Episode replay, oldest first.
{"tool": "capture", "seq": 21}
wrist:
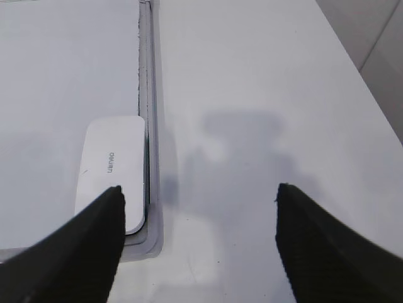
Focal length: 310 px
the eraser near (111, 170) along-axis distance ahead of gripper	16 centimetres
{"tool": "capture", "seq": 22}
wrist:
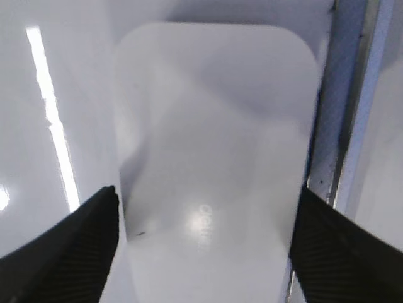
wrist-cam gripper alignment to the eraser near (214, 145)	0 centimetres to the right, then 3 centimetres up
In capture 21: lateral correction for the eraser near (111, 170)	8 centimetres to the left
